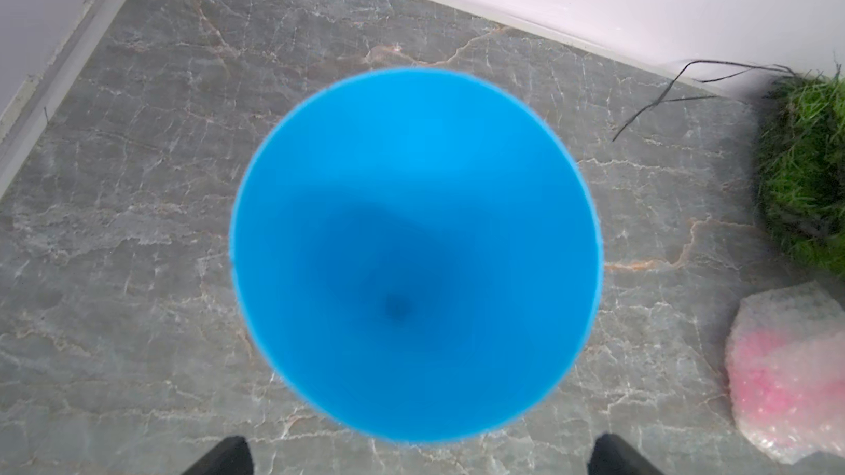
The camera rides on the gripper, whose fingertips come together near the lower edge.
The arm's lateral step to align the jaws with the bubble wrap at column 815, row 366 is 9.1 in to the right.
The image puts the bubble wrap at column 815, row 366 at a depth of 7.9 in.
